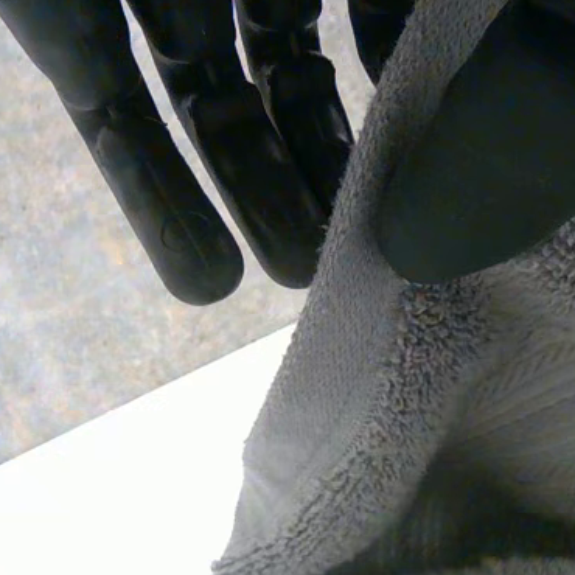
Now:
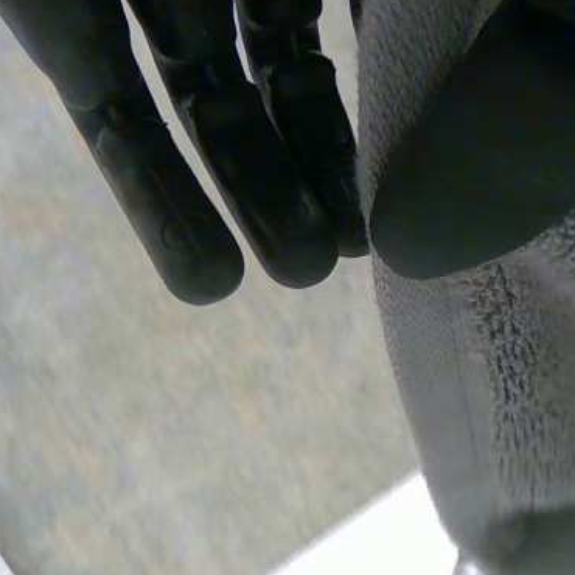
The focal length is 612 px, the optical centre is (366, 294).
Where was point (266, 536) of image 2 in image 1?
[120, 372]
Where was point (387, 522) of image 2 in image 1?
[232, 373]
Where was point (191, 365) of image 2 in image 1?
[60, 201]
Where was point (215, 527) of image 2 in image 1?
[71, 358]
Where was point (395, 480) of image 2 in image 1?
[250, 338]
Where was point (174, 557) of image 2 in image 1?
[28, 379]
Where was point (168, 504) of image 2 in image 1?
[26, 330]
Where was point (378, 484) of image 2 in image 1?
[234, 339]
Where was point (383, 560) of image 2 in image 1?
[217, 402]
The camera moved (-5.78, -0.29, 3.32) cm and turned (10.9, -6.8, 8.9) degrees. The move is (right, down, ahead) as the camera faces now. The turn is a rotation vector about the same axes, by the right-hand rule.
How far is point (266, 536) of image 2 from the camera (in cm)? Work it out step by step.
Match in image 1: (120, 372)
Lens distortion: small
With the camera's turn undone = (120, 372) rotated by (-10.9, 6.8, -8.9) degrees = (215, 522)
Disparity in x = 215 - 266 = -51 px
Pixels from centre = 215 - 366 = -151 px
Depth = (focal length · move right - pixels from centre · move ahead) / disparity = (612 · (-5.78) - (-151) · 3.32) / (-51) = (-3537.36 - (-501.32)) / (-51) = -3036.04 / (-51) = 59.5 cm
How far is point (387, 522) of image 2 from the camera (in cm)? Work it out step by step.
Match in image 1: (232, 373)
Lens distortion: small
With the camera's turn undone = (232, 373) rotated by (-10.9, 6.8, -8.9) degrees = (325, 508)
Disparity in x = 325 - 387 = -62 px
Pixels from centre = 325 - 366 = -41 px
Depth = (focal length · move right - pixels from centre · move ahead) / disparity = (612 · (-5.78) - (-41) · 3.32) / (-62) = (-3537.36 - (-136.12)) / (-62) = -3401.24 / (-62) = 54.9 cm
